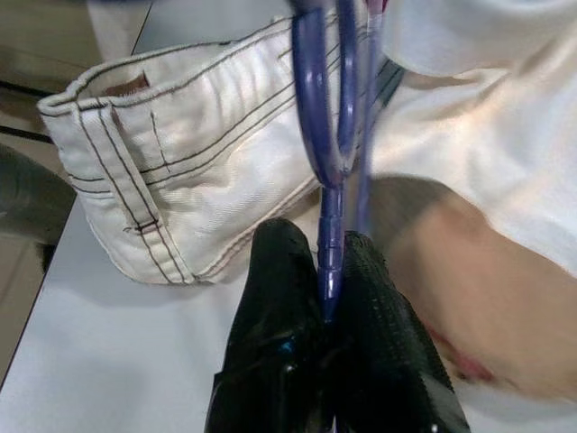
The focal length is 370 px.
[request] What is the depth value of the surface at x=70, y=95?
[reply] The distance from the camera to the surface at x=70, y=95 comes out to 14.4 centimeters.
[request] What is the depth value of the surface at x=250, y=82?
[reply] The distance from the camera to the surface at x=250, y=82 comes out to 18.5 centimeters.
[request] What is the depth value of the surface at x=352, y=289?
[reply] The distance from the camera to the surface at x=352, y=289 comes out to 6.8 centimeters.
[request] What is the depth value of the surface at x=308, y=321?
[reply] The distance from the camera to the surface at x=308, y=321 comes out to 6.0 centimeters.
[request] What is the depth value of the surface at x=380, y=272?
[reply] The distance from the camera to the surface at x=380, y=272 comes out to 7.2 centimeters.
